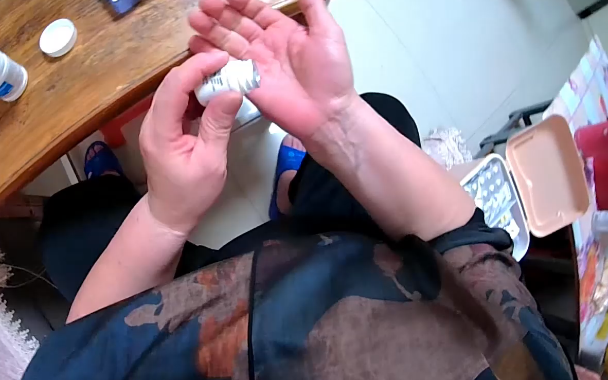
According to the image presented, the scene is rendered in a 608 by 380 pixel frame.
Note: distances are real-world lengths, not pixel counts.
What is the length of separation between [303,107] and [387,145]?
7.9 centimetres

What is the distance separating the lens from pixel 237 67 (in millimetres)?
202

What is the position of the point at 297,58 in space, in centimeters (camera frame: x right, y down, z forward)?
(-0.2, -10.4, 23.8)

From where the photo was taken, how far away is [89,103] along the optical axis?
22.8 cm

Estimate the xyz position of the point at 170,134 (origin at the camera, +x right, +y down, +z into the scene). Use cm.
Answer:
(-8.9, -3.8, 19.9)

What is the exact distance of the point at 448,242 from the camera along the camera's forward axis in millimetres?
289

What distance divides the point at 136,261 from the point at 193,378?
118 millimetres

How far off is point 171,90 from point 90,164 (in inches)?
28.70

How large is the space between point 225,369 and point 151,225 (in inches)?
5.24

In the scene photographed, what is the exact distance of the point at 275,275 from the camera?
24.3cm

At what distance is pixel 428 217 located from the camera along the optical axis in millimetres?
294

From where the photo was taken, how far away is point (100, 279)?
0.256m

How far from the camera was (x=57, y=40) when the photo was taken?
0.691 feet

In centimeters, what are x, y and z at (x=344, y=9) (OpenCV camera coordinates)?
(17.9, -64.2, 101.2)

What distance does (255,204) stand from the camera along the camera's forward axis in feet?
2.931

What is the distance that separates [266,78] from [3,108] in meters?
0.270

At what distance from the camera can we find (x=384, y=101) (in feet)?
1.780
